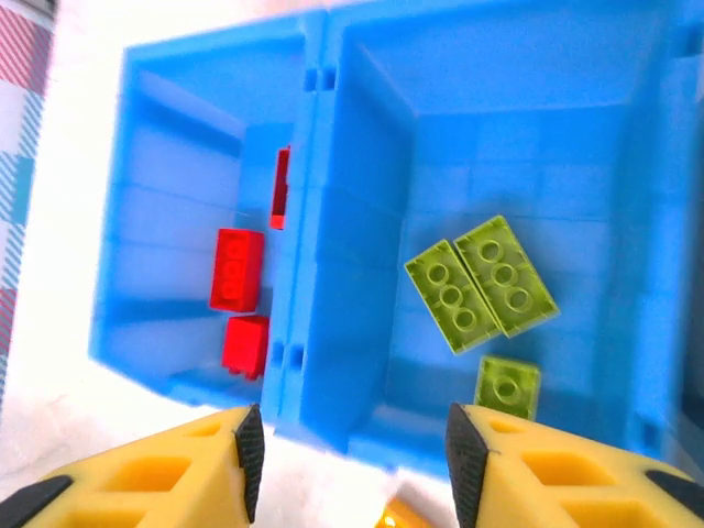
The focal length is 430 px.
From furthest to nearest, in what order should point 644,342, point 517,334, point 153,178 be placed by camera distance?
point 153,178 > point 517,334 > point 644,342

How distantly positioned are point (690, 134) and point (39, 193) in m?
0.60

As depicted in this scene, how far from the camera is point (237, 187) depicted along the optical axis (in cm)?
35.5

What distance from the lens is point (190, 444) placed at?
72mm

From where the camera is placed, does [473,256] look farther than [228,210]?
No

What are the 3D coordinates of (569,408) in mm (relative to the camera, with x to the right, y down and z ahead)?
(129, 83, 248)

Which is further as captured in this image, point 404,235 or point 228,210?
point 228,210

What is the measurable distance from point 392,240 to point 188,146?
0.16m

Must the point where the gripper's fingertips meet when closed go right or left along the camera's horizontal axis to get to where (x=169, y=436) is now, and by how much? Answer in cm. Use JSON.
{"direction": "left", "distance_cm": 3.2}

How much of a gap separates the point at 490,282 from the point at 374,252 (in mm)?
70

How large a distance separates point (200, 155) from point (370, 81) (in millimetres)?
152

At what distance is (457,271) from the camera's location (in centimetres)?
26.1

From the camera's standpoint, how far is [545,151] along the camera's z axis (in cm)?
26.1

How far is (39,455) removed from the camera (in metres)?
0.47

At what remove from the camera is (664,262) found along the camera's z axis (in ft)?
0.48

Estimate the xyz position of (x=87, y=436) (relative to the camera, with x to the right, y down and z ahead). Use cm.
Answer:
(-26.7, 17.6, 44.1)

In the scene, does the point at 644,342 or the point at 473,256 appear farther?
the point at 473,256

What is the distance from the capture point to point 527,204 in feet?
0.87

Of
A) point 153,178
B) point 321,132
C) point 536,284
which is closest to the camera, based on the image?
point 321,132

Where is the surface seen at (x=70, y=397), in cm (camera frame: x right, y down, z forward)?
(-29.4, 14.1, 45.6)

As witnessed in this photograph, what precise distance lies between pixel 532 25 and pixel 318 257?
139mm

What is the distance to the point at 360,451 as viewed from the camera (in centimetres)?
24.7

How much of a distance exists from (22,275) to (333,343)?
1.562ft

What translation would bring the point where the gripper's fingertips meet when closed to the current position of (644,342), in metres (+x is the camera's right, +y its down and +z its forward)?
(0.102, -0.008, 0.056)

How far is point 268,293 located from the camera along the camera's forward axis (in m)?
0.34

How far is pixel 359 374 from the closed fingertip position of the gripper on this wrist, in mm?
163

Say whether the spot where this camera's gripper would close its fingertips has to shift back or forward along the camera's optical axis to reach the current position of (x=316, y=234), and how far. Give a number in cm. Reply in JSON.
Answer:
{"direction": "forward", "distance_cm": 10.9}
